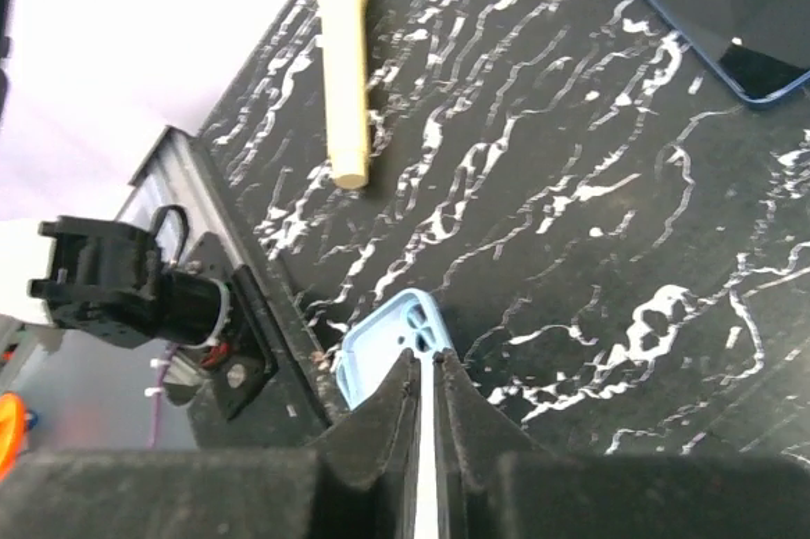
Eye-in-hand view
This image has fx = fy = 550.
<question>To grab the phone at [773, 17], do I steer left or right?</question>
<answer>right</answer>
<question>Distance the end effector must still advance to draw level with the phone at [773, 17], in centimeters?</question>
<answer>20 cm</answer>
